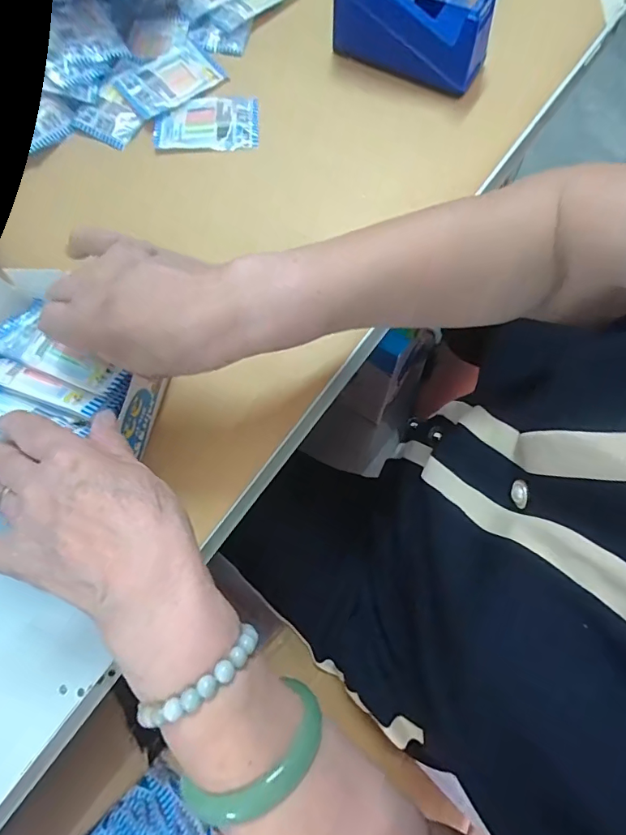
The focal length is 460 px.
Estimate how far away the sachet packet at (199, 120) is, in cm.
46.5
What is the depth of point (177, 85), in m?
0.47
